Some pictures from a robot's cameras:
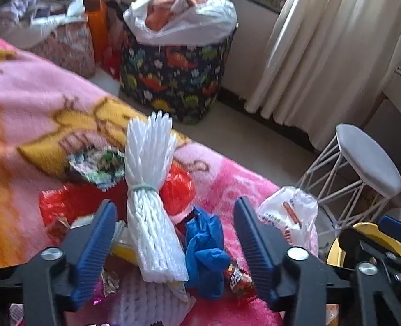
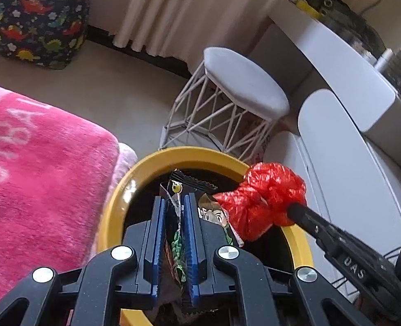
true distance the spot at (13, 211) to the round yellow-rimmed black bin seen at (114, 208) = 9.8cm
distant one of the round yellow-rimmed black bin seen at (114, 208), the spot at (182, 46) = The spot at (182, 46)
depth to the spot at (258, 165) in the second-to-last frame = 123.1cm
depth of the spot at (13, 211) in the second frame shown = 18.2cm
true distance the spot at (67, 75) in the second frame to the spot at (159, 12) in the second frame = 54.0cm
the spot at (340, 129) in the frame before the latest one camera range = 83.4cm
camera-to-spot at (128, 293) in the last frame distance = 6.5cm
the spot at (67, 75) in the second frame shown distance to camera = 100.7cm
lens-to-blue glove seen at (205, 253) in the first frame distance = 17.7cm
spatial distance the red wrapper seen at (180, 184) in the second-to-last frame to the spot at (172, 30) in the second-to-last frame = 87.1cm
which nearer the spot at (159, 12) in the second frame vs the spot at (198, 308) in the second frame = The spot at (198, 308) in the second frame
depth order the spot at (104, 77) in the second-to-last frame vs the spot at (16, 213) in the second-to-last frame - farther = The spot at (104, 77) in the second-to-last frame
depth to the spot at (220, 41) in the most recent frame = 116.6cm
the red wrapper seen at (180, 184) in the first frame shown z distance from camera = 23.1cm
